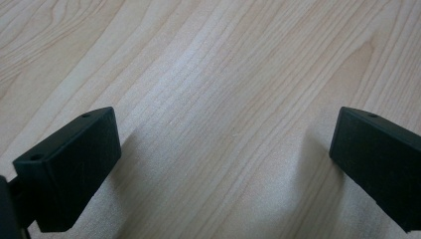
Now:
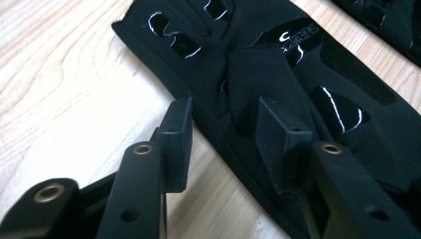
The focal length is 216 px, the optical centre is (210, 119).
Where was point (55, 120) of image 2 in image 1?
[42, 53]
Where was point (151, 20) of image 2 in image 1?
out of view
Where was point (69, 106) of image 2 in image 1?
[55, 41]
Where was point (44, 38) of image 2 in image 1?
out of view
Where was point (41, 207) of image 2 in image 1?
on the gripper
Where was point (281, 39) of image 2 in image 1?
out of view
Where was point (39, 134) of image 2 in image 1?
[28, 64]
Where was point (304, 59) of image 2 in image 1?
out of view
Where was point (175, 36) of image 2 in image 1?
out of view
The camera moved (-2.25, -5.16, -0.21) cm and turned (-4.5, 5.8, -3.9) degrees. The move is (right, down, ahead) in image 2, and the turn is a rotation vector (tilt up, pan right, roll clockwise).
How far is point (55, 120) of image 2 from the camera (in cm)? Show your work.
In image 1: (42, 53)
Lens distortion: small
Without the rotation = (42, 53) rotated by (4.5, -5.8, 3.9) degrees = (4, 13)
Shift in y = 13 - 120 = -107 px
Pixels from centre = 13 - 119 = -106 px
Depth = (focal length * move down - pixels from centre * move ahead) / shift = (216 * (-5.16) - (-106) * (-0.21)) / (-107) = (-1114.56 - 22.26) / (-107) = -1136.82 / (-107) = 10.6 cm
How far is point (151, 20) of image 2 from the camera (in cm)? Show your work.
In image 1: out of view, so can't triangulate
Depth ≈ 11.2 cm
